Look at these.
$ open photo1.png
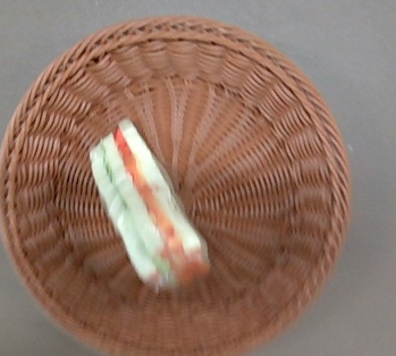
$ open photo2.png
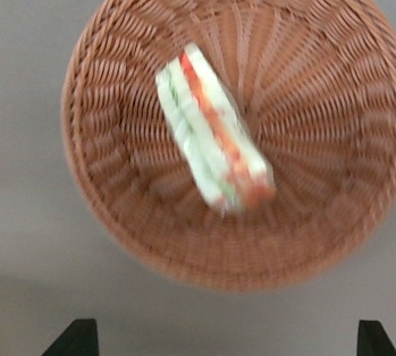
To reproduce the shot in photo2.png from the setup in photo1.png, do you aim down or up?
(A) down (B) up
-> A
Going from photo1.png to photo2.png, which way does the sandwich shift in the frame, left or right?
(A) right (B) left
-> A
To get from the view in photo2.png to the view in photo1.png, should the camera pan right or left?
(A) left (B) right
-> B
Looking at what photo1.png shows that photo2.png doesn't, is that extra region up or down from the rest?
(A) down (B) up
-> B
